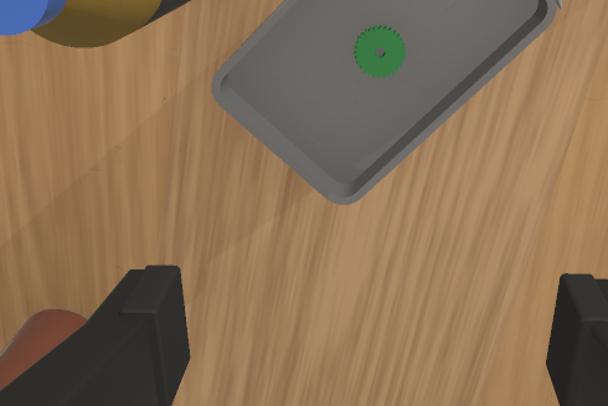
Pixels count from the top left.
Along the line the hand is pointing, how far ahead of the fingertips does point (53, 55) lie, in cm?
Approximately 23.6 centimeters.

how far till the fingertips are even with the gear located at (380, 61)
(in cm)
About 22.9 centimeters along the axis.

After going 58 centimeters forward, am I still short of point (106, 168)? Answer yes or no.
no

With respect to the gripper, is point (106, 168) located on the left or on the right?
Left, no doubt.

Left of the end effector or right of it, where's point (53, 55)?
It's left for point (53, 55).

